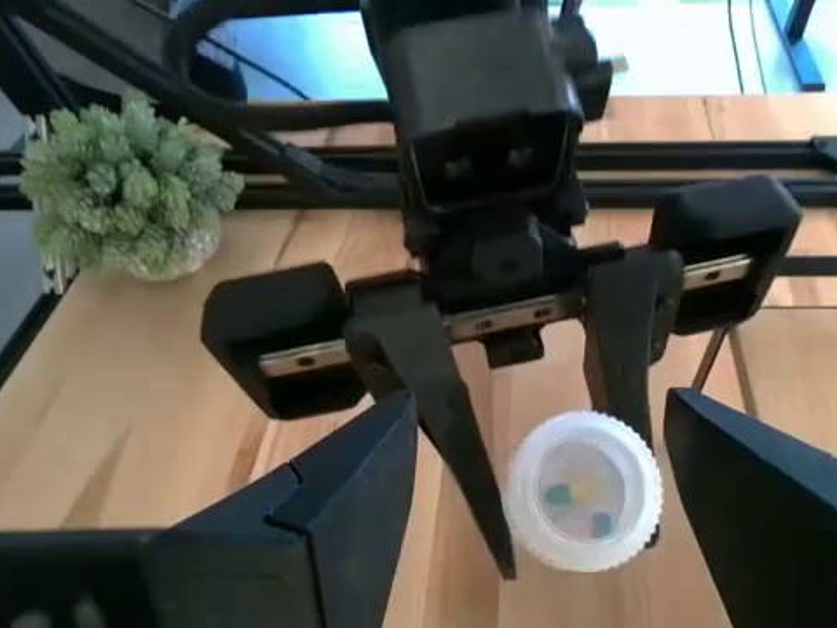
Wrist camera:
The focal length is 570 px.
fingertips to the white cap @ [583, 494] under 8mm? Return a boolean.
false
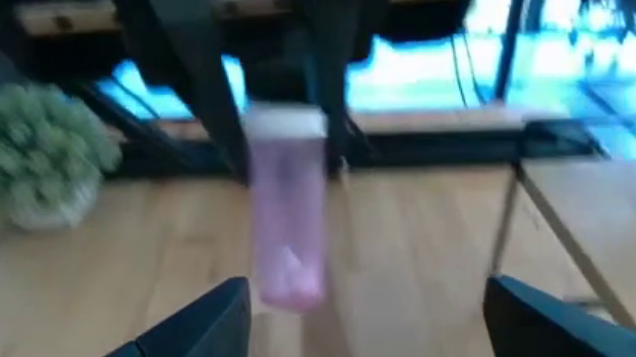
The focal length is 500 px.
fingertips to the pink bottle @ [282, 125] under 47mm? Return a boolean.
false
